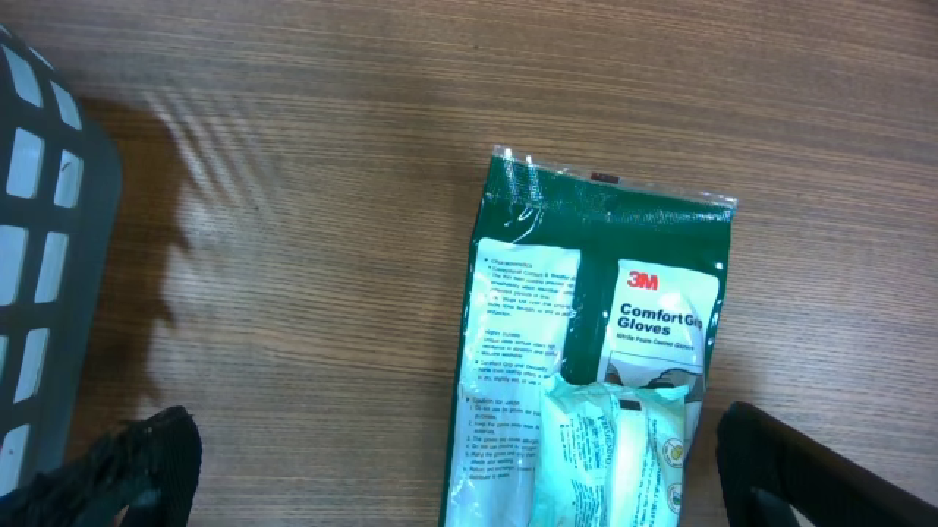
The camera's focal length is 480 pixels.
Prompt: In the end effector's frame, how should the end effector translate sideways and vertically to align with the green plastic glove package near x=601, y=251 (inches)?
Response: The alignment correction needed for the green plastic glove package near x=601, y=251 in the tool frame is 2.5 in right and 1.0 in down.

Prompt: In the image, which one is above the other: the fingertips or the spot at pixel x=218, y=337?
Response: The spot at pixel x=218, y=337 appears above the fingertips in the image.

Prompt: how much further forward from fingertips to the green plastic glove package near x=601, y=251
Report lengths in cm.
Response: The approach-axis offset between the TCP and the green plastic glove package near x=601, y=251 is 14.4 cm.

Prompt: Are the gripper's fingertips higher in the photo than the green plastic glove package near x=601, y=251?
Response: No.

